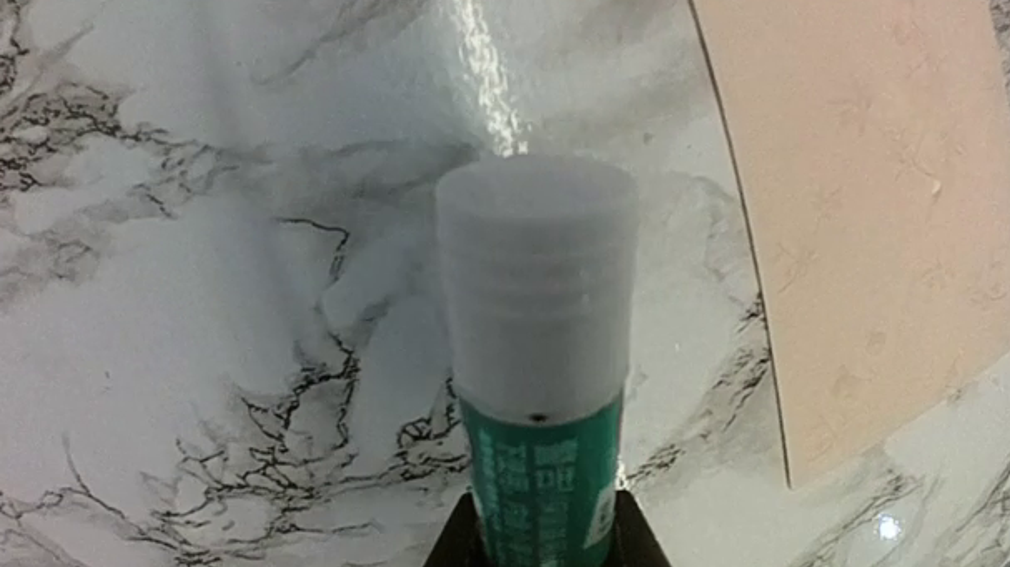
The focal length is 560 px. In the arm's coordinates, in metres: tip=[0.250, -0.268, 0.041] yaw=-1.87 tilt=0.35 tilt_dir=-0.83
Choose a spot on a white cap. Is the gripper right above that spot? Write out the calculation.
White cap: at (544, 321)
Spot straight below the gripper: (548, 518)
Gap right in the picture: about -0.006 m
Gap up in the picture: about 0.049 m
Picture right, in the arm's axes = (cos(yaw), sin(yaw)) = (cos(-1.87), sin(-1.87)) = (-0.295, -0.956)
Picture up, in the arm's axes = (-sin(yaw), cos(yaw)) = (0.956, -0.295)
Move = gap right * picture right + gap up * picture up = -0.006 * (-0.295, -0.956) + 0.049 * (0.956, -0.295) = (0.049, -0.009) m
Goal = tip + move = (0.250, -0.268) + (0.049, -0.009) = (0.299, -0.277) m
Distance to move = sqrt(0.049^2 + (-0.009)^2) = 0.050 m
Lined up (within 0.02 m)? 0.050 >= 0.02, so no
